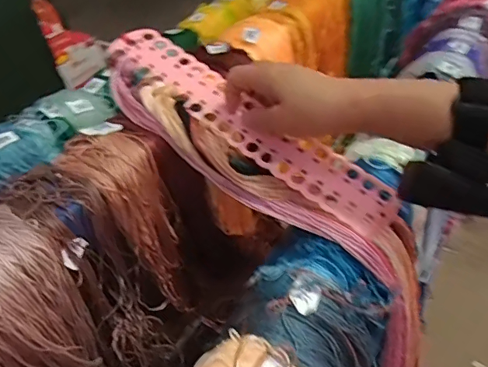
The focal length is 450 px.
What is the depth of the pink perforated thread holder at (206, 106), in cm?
39.4
